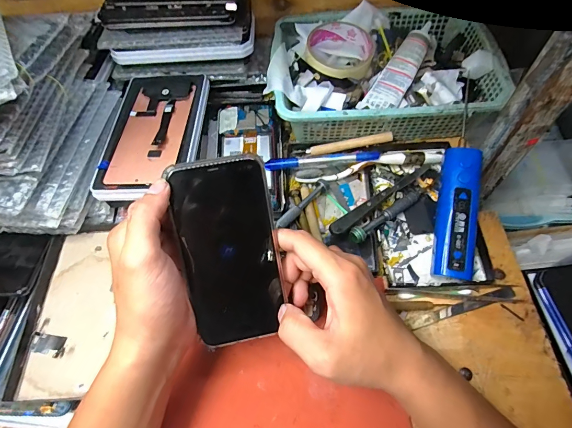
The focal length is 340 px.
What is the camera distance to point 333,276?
0.805ft

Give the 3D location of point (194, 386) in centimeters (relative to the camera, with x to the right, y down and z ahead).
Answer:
(-8.4, 15.8, 31.1)

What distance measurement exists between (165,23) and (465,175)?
374mm

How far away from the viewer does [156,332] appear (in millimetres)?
228

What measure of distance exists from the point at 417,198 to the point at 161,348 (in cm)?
29.4

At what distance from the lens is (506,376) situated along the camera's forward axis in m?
0.304

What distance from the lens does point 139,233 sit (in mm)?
223

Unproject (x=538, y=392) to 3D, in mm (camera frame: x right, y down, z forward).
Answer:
(219, 155, 295)

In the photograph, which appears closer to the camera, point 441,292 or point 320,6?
point 441,292

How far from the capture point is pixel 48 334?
0.327 m

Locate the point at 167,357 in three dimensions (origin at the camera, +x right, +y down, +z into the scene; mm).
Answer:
(-85, 103, 244)

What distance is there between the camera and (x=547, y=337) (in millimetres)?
325

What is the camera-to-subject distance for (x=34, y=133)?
0.330 m

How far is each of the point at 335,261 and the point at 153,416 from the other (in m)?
0.175

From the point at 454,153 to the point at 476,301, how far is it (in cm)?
15.1

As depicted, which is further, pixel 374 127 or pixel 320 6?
pixel 320 6

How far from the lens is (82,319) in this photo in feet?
1.105

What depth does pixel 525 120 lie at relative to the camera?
0.932 ft

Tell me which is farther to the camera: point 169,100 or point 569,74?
point 169,100

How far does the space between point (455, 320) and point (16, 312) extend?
0.442 metres

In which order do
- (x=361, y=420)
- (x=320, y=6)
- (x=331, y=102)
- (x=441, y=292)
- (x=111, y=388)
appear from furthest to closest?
(x=320, y=6)
(x=331, y=102)
(x=441, y=292)
(x=361, y=420)
(x=111, y=388)

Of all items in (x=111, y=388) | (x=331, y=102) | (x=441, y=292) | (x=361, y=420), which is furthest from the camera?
(x=331, y=102)

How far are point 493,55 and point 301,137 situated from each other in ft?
0.791
